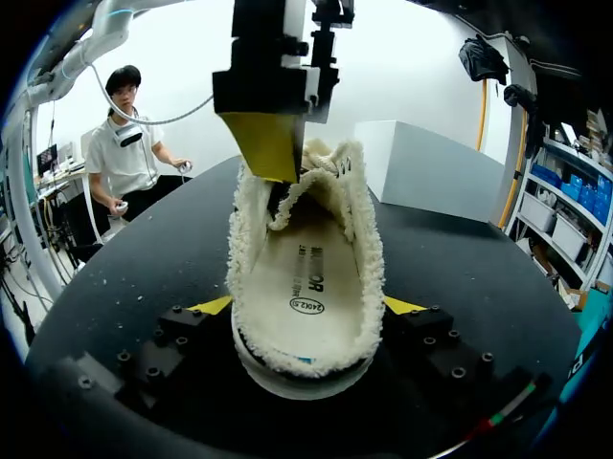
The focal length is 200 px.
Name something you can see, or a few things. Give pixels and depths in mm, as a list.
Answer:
- insole [306, 272]: 118 mm

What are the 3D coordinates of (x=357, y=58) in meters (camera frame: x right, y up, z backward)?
(0.353, 1.200, -1.018)

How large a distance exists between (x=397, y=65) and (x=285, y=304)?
1.67 metres

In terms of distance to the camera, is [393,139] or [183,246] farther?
[393,139]

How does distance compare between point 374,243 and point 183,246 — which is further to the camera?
point 183,246

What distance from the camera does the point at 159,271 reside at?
0.440ft

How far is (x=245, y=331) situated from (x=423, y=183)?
1.111 ft

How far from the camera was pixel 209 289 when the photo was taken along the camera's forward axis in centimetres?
13.0

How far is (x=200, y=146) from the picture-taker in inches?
50.69

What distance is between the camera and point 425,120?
118.2cm

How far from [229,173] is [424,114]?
149.9 centimetres

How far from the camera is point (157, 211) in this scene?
8.84 inches

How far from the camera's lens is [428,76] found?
1.01 meters

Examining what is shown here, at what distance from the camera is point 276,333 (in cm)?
7.5

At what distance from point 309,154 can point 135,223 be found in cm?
23.6

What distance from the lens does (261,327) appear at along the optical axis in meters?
0.08

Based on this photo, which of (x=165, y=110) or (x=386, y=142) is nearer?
(x=386, y=142)

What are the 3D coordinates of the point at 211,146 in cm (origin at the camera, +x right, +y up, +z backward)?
(-71.9, 60.6, -129.4)
